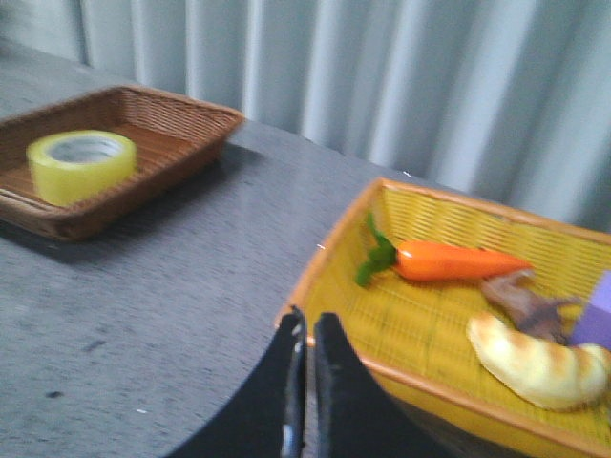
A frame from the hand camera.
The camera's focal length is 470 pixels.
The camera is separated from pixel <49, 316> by 410 mm.
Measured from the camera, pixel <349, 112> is 784 mm away.
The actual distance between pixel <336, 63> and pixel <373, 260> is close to 402 mm.
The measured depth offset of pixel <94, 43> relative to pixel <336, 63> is 258 mm.
